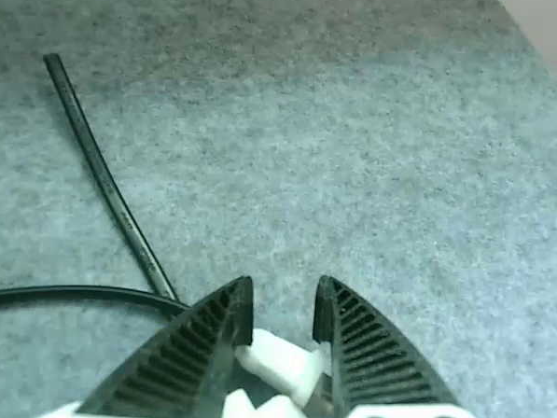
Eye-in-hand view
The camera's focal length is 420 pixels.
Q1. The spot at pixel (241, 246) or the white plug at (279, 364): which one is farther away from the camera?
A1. The spot at pixel (241, 246).

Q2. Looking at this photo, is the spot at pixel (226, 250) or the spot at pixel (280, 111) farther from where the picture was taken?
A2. The spot at pixel (280, 111).

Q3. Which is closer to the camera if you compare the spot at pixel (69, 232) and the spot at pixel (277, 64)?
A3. The spot at pixel (69, 232).

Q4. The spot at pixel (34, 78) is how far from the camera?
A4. Roughly 17.7 cm.

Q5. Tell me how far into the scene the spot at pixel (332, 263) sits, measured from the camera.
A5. Roughly 16.8 cm.

